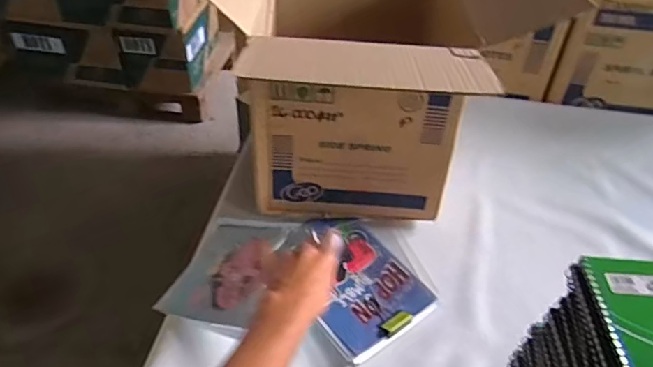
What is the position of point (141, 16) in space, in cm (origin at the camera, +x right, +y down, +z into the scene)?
(-75.3, -68.3, 210.7)

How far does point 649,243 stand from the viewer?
0.840 m

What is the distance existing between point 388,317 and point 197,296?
251 millimetres

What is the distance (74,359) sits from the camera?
158.3 centimetres

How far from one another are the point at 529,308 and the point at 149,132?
2110 mm

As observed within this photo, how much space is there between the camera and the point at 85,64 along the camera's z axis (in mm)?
2301

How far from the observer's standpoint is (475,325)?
702 mm

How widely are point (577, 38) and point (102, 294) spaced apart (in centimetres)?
155.4

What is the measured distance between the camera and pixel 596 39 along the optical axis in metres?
1.031

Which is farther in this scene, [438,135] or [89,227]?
[89,227]

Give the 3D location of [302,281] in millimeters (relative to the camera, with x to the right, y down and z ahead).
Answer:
(-23, 94, 501)

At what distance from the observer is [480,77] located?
0.527 m

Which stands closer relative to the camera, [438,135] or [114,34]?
[438,135]

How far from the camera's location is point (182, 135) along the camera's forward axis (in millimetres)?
2470

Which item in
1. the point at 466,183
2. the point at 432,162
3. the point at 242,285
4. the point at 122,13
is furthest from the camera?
the point at 122,13

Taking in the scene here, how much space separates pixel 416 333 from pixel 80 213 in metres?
1.451

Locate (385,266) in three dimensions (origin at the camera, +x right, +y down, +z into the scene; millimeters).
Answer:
(87, 120, 754)

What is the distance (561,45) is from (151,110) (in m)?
1.896

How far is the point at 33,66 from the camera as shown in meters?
2.371

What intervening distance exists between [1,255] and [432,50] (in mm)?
1650

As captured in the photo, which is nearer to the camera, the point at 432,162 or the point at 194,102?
the point at 432,162

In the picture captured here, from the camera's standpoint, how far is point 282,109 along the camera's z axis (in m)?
0.687

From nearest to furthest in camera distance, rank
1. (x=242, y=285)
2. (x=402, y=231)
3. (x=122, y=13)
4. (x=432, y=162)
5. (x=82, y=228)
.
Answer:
(x=242, y=285) → (x=432, y=162) → (x=402, y=231) → (x=82, y=228) → (x=122, y=13)
